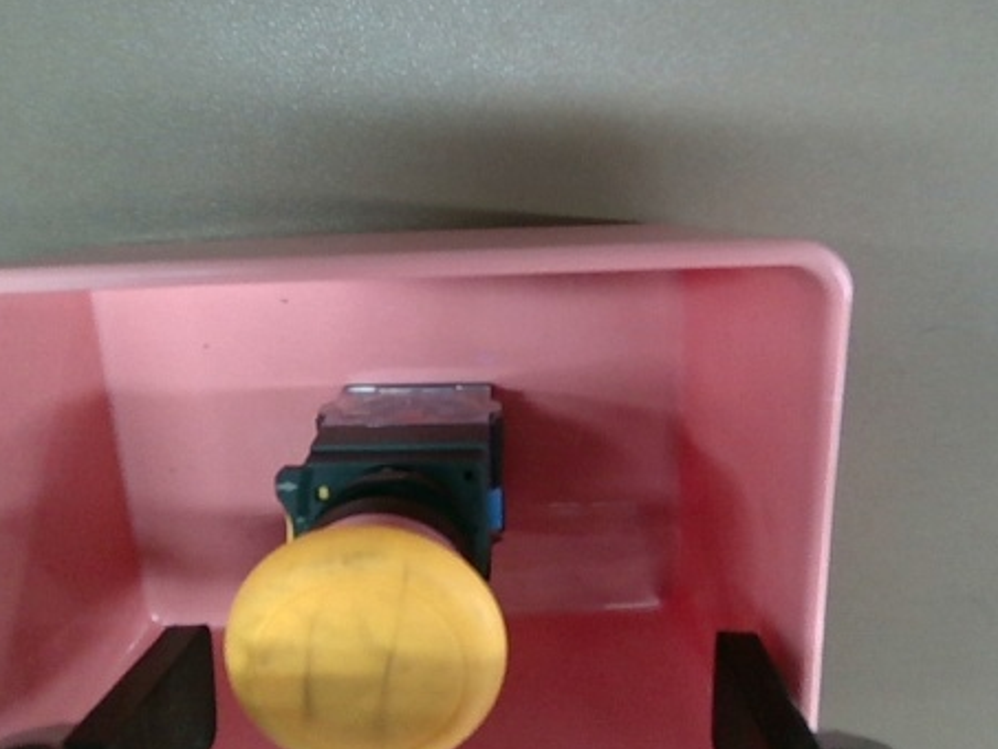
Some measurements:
**Should someone behind the camera, looking the same way, grab the pink bin at (53, 443) with their left or right hand to avoid reaching across their body?
A) right
B) left**
B

**If this photo were rotated 90 degrees clockwise, would the pink bin at (53, 443) end up nearer the bottom or top?
A) bottom
B) top**
B

